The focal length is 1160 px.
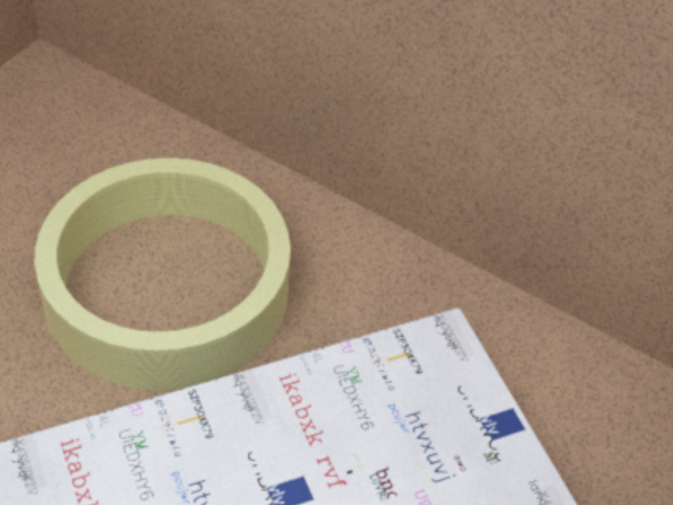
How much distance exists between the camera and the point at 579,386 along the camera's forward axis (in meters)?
0.414

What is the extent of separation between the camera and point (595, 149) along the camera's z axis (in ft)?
1.240

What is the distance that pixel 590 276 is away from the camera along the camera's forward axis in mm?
416

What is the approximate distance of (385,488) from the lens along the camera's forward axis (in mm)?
359

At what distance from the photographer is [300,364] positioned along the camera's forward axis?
1.274 ft

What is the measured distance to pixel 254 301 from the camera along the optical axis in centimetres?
39.9

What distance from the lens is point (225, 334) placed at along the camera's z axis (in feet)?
1.277

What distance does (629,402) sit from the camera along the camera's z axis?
41.0cm
